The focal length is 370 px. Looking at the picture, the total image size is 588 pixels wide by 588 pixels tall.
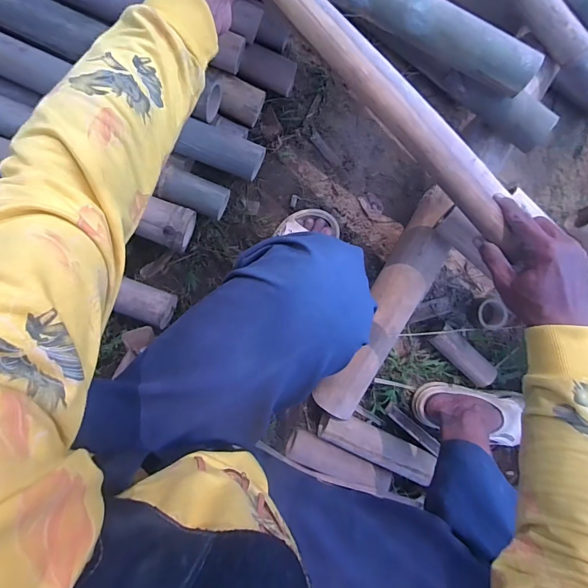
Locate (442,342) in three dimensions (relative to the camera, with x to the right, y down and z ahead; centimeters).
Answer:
(29.3, 9.5, 72.0)

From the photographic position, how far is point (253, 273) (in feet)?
0.96

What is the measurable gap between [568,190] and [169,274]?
868mm

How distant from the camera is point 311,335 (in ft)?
0.89

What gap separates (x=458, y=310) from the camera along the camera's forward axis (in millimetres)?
769

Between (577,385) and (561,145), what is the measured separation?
68.9 centimetres

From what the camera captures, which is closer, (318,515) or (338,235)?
(318,515)

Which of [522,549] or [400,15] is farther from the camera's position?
[400,15]

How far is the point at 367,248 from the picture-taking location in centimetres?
75.0

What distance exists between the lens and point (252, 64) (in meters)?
0.65

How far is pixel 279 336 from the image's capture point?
0.889 ft

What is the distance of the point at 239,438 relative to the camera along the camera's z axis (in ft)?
1.11

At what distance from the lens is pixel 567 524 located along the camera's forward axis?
0.999ft

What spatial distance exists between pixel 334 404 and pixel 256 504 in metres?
0.40

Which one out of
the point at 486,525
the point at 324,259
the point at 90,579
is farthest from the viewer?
the point at 486,525

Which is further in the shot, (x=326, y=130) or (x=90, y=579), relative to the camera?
(x=326, y=130)

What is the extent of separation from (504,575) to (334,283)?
0.956ft

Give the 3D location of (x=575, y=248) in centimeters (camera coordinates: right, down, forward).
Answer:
(27.5, -4.5, 35.6)

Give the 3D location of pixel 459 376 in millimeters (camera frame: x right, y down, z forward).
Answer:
(344, 171, 759)

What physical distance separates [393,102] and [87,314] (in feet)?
1.18

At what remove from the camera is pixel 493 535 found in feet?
1.38

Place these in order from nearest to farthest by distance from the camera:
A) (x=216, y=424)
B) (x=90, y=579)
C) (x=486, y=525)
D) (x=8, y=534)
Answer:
(x=8, y=534) < (x=90, y=579) < (x=216, y=424) < (x=486, y=525)

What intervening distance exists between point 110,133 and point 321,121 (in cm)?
53.4
